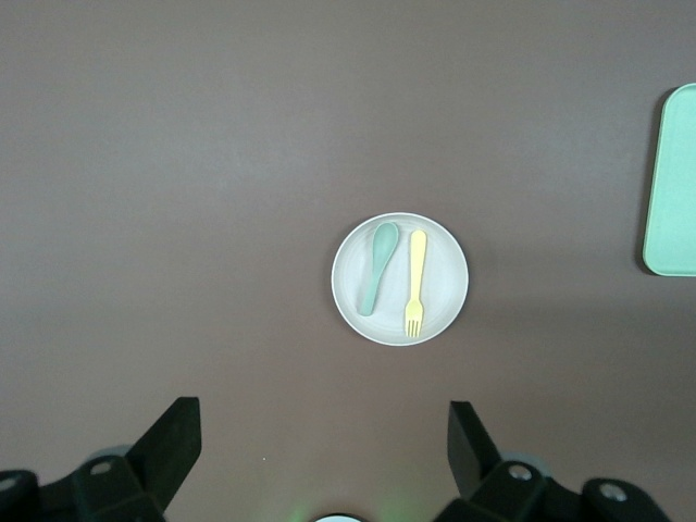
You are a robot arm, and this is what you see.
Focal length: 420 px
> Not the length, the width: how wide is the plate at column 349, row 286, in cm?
around 20.3 cm
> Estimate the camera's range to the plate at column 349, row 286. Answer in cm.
around 64.4 cm
